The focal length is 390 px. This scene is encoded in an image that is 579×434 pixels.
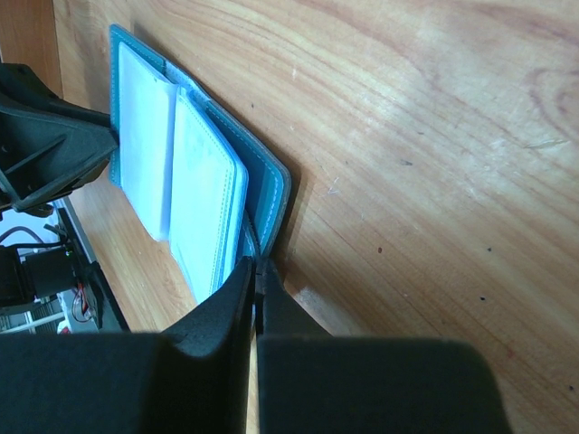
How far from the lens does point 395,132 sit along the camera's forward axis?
98mm

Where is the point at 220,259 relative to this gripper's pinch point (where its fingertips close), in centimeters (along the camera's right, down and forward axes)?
(-1.6, -0.2, 0.7)

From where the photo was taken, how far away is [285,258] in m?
0.148

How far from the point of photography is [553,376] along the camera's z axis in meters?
0.082

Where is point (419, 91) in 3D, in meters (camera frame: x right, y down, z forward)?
(0.030, -0.029, 0.091)

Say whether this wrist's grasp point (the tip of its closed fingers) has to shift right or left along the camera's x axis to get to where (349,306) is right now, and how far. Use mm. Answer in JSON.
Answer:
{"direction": "right", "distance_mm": 31}

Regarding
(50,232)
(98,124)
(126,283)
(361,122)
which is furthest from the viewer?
(50,232)

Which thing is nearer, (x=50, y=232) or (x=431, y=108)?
(x=431, y=108)

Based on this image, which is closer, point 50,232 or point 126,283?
point 126,283

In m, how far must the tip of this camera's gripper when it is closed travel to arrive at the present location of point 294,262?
0.014

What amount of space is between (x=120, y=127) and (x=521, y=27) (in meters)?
0.217

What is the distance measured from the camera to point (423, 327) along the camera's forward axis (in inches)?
4.16

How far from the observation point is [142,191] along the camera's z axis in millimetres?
218

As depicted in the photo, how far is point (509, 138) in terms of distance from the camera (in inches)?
3.08

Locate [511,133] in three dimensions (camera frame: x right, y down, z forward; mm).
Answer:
(44, -16, 78)

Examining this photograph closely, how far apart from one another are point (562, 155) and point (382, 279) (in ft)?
0.181

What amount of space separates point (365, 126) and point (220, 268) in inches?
3.31

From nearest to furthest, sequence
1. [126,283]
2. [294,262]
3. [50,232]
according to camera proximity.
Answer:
[294,262] < [126,283] < [50,232]

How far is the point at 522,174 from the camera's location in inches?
3.07

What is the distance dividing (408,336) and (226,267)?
75 millimetres

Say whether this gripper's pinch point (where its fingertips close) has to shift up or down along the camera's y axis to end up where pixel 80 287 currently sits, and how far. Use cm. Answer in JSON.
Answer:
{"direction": "down", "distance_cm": 8.0}

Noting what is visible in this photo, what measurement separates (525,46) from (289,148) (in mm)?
74

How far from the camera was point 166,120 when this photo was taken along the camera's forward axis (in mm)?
173

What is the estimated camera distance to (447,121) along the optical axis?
8.7 cm

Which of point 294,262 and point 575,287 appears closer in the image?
point 575,287

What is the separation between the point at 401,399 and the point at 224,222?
12.1 cm

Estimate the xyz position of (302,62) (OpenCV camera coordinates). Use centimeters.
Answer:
(0.4, -4.7, 11.8)
